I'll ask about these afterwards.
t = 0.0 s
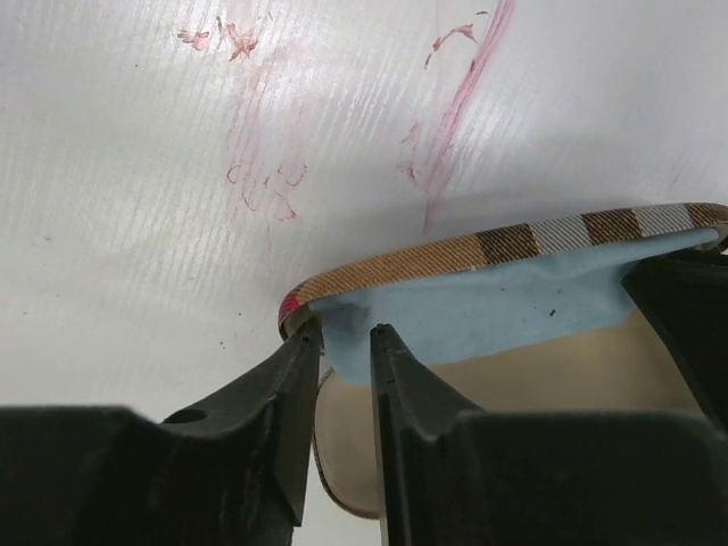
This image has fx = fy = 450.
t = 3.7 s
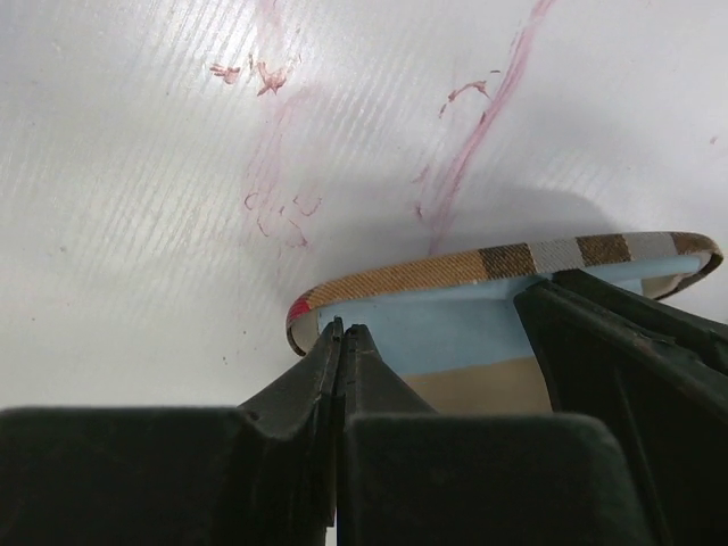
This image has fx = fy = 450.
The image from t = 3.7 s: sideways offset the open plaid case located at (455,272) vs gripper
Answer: right by 3.4 centimetres
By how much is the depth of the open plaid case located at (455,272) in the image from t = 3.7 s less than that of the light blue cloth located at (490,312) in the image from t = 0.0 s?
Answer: 3.7 centimetres
